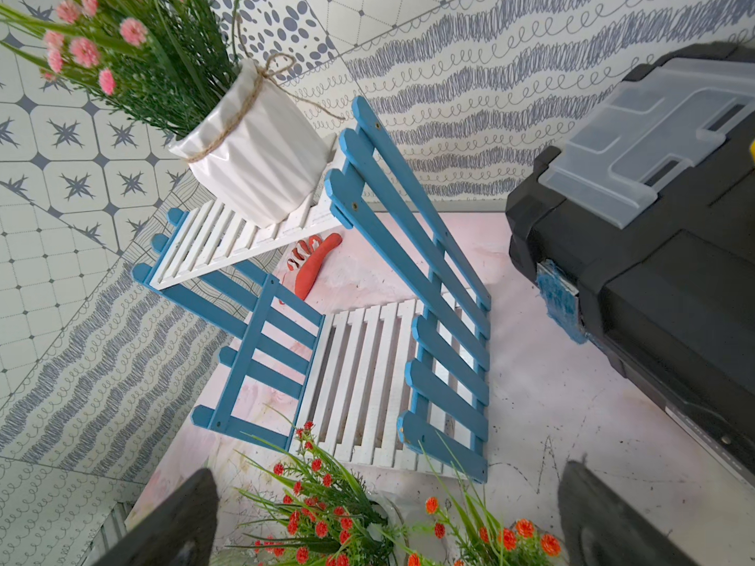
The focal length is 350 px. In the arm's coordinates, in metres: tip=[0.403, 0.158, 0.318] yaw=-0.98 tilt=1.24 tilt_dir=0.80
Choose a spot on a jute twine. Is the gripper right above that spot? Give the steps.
Jute twine: pixel (263, 77)
Spot straight below the gripper: (531, 556)
Error right in the image ≈ -0.069 m
Error up in the image ≈ 0.239 m
Image right, in the arm's axes = (cos(yaw), sin(yaw)) = (cos(-0.98), sin(-0.98)) = (0.557, -0.830)
Image up, in the arm's axes = (-sin(yaw), cos(yaw)) = (0.830, 0.557)
Move = error right × image right + error up × image up = -0.069 × (0.557, -0.830) + 0.239 × (0.830, 0.557) = (0.160, 0.190) m
Target = tip + move = (0.403, 0.158) + (0.160, 0.190) = (0.563, 0.348) m
Length of the move = √(0.160² + 0.190²) = 0.248 m
Lined up (within 0.02 m)? 0.248 ≥ 0.02, so no
